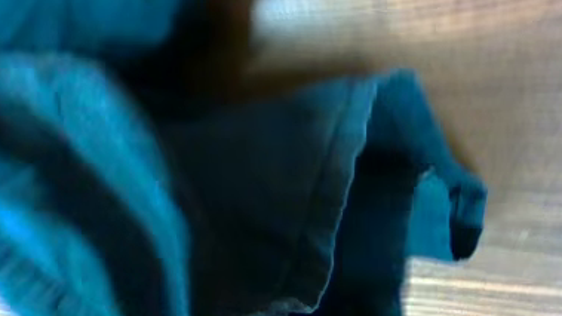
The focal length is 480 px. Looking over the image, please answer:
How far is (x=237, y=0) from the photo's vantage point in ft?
0.842

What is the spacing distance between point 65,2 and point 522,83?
0.251 metres

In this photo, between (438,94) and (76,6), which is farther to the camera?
(76,6)

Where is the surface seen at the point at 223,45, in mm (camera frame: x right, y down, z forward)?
(-32, -62, 268)

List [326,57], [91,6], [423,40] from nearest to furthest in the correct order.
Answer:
[423,40]
[326,57]
[91,6]

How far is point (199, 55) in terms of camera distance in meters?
0.276

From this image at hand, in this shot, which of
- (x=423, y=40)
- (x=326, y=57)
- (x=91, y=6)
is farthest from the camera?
(x=91, y=6)

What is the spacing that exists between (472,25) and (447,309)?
0.140 m

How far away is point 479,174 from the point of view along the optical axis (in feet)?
0.752

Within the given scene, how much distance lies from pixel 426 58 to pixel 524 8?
0.041m

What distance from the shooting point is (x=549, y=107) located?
0.211 meters

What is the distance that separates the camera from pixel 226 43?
266mm

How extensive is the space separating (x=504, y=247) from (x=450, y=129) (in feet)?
0.202

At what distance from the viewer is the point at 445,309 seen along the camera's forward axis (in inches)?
9.97

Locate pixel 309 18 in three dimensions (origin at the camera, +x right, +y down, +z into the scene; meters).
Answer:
(0.013, -0.068, 0.244)

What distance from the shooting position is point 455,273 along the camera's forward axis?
0.246 meters

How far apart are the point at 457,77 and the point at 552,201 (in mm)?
68

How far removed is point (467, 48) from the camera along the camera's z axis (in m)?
0.218

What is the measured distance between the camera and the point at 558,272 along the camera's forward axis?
22.6 cm

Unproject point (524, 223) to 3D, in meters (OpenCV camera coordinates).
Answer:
(0.111, 0.030, 0.227)

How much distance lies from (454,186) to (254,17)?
0.130m

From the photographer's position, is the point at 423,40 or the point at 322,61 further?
the point at 322,61
